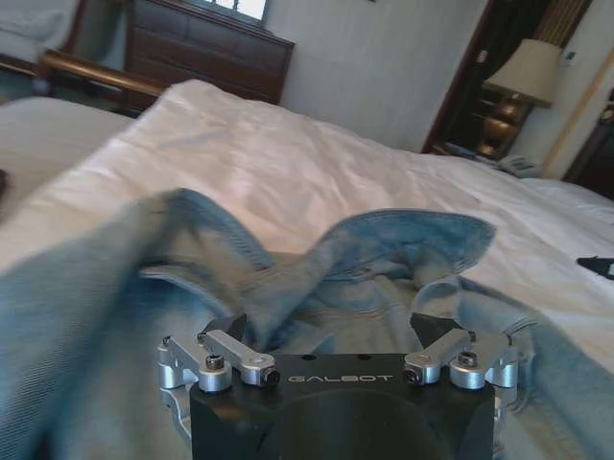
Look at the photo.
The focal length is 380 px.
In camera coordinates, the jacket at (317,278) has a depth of 433 mm.
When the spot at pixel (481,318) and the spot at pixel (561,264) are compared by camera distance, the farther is the spot at pixel (561,264).
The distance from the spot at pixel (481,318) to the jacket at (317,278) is 222 mm.
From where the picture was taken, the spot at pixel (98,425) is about 212 mm away.
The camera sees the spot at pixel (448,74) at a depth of 3564 mm.
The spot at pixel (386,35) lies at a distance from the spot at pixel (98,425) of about 3715 mm.
